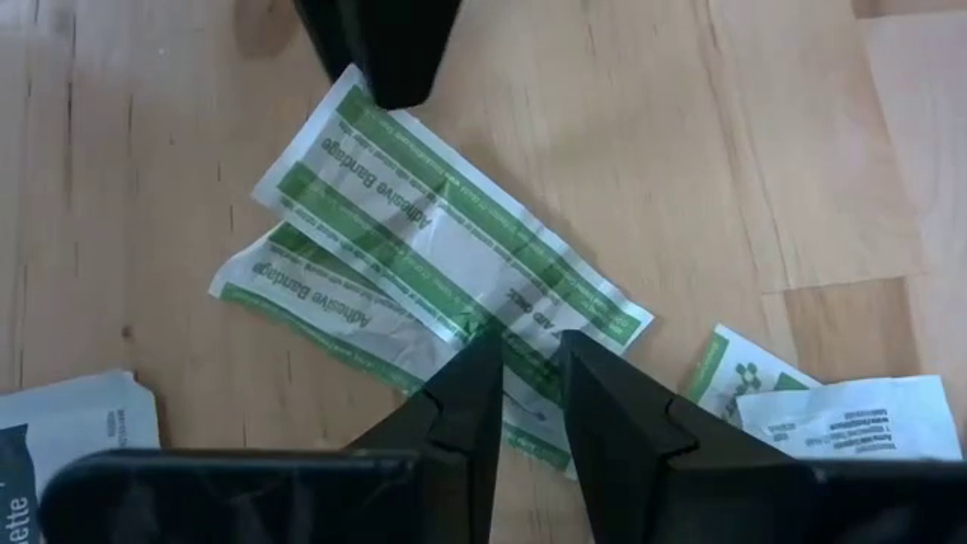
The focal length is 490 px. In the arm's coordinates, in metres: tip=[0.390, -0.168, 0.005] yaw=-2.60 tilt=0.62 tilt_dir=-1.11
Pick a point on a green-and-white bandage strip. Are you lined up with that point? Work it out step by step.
Green-and-white bandage strip: pixel (287, 278)
Going straight down, the gripper lands at: (532, 360)
Gap right in the image ≈ -0.055 m
Gap up in the image ≈ 0.017 m
Image right, in the arm's axes = (cos(yaw), sin(yaw)) = (cos(-2.60), sin(-2.60)) = (-0.857, -0.516)
Image up, in the arm's axes = (-sin(yaw), cos(yaw)) = (0.516, -0.857)
Move = gap right * image right + gap up * image up = -0.055 * (-0.857, -0.516) + 0.017 * (0.516, -0.857) = (0.056, 0.014) m
New position = tip + move = (0.390, -0.168) + (0.056, 0.014) = (0.446, -0.154) m
Length of the move = sqrt(0.056^2 + 0.014^2) = 0.058 m
Lined up (within 0.02 m)? 0.058 >= 0.02, so no
